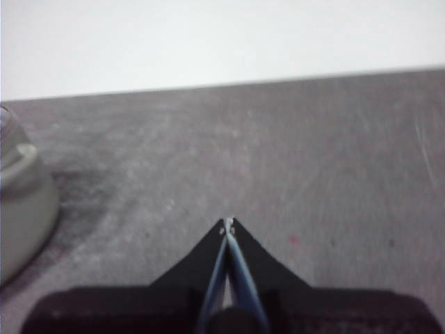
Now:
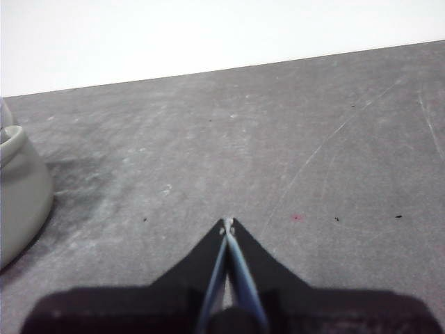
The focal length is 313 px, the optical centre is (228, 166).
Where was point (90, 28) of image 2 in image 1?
[98, 38]
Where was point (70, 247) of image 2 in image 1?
[75, 260]
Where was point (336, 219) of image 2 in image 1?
[332, 243]
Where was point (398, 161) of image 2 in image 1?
[392, 187]
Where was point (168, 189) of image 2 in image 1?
[171, 205]
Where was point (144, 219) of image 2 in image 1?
[147, 235]
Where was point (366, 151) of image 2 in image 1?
[362, 176]
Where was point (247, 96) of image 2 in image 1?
[249, 113]
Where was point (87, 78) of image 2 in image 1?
[92, 87]
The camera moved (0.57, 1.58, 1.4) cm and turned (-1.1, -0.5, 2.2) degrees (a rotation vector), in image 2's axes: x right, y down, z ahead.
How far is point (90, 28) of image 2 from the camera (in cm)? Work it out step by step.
Match in image 1: (98, 38)
Lens distortion: small
Corrected for the turn = (98, 38) rotated by (1.1, 0.5, -2.2) degrees = (95, 36)
Disparity in y = 36 - 28 = 8 px, too small to triangulate
Estimated depth ~ 75.3 cm
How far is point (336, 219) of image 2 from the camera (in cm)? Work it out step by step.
Match in image 1: (332, 243)
Lens distortion: small
Corrected for the turn = (332, 243) rotated by (1.1, 0.5, -2.2) degrees = (337, 233)
Disparity in y = 233 - 219 = 14 px
Pixels from centre = 233 - 166 = 67 px
Depth = (focal length * move down - pixels from centre * move ahead) / disparity = (313 * 1.58 - 67 * 1.4) / 14 = (494.54 - 93.8) / 14 = 400.74 / 14 = 28.6 cm
